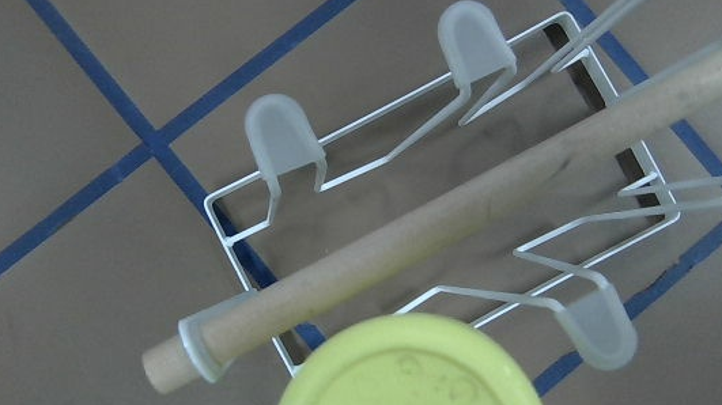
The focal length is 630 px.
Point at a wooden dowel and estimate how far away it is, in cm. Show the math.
Pixel: (498, 205)
Edge pixels: (495, 167), (517, 207)
Size in the image = √((517 - 495)² + (207 - 167)²) = 46 px
True size ≈ 1.3 cm
Depth = focal length · true size / size in the image = 630 · 1.3 / 46 = 17.8 cm
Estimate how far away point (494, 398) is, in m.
0.14
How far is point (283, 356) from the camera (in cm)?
34.0
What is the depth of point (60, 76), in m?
0.34
